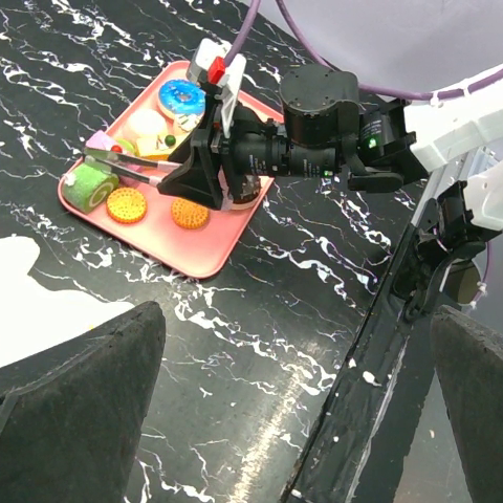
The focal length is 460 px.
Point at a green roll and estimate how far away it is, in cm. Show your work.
Position in the image: (90, 183)
Opposite edges: (70, 202), (103, 169)
Size in pixels = sqrt((103 - 70)**2 + (202 - 169)**2) = 47 px
True size ~ 5.4 cm
Depth = focal length * true size / size in pixels = 460 * 5.4 / 47 = 52.9 cm
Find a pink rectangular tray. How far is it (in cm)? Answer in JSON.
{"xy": [192, 250], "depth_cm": 57.5}
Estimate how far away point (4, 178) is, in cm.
53.4
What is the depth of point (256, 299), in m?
0.583
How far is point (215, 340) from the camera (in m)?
0.543
